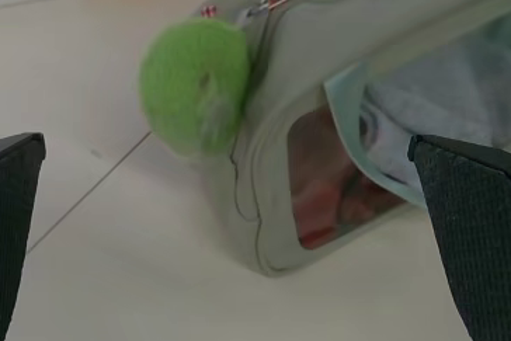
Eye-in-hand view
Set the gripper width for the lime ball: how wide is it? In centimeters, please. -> 4.6
